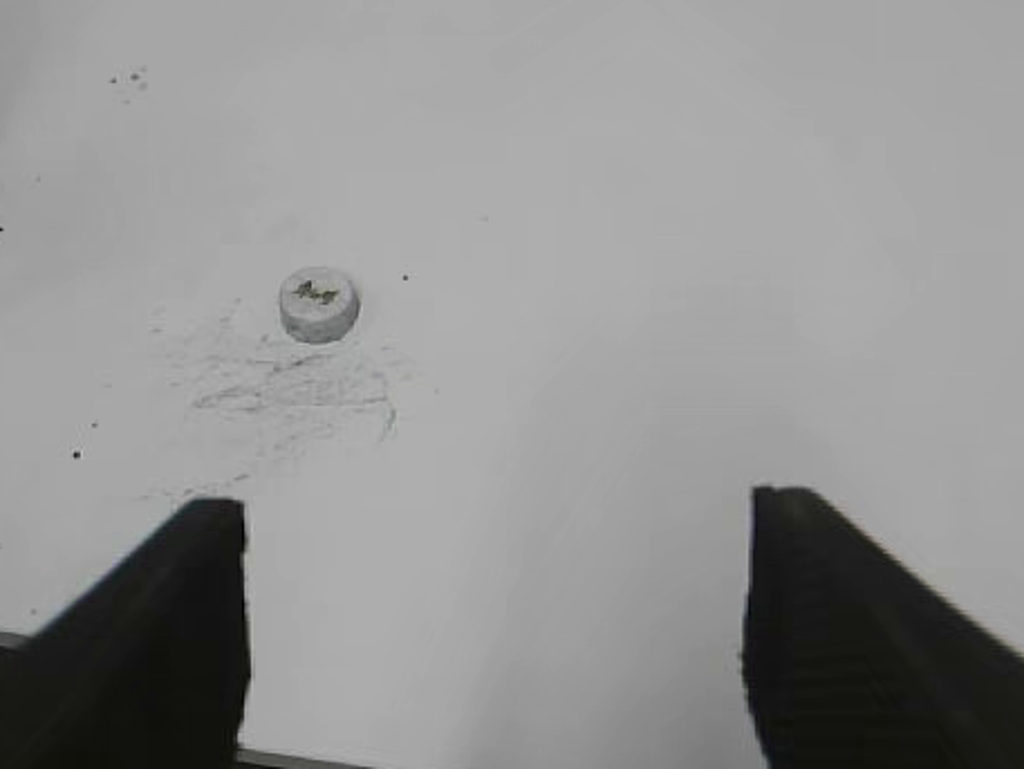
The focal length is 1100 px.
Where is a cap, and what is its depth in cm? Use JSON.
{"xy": [317, 301], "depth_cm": 41.9}
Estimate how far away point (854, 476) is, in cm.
39.3
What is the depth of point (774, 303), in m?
0.436
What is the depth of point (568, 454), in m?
0.396
